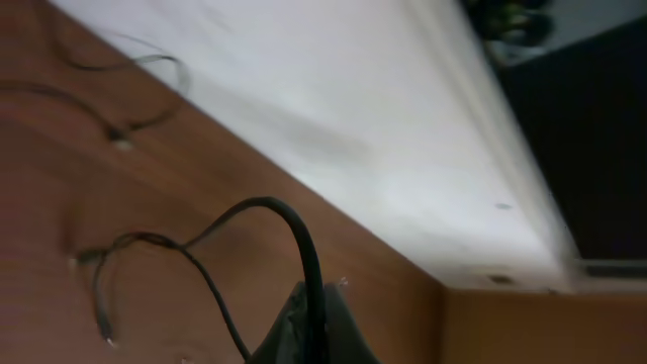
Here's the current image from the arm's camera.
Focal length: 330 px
1. Out of point (205, 23) and point (587, 50), which is closer in? Answer in JSON.
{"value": "point (205, 23)"}
2. Say the depth of point (79, 223). Give it in centimeters. Answer in JSON.
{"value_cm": 39.2}
3. Where along the depth axis is point (448, 330), counting from the camera? Give it in centimeters. Answer in JSON.
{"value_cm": 107.6}
4. Find the distance between point (205, 23) and point (65, 82). Give it in centimeters. Answer in JSON.
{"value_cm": 19.4}
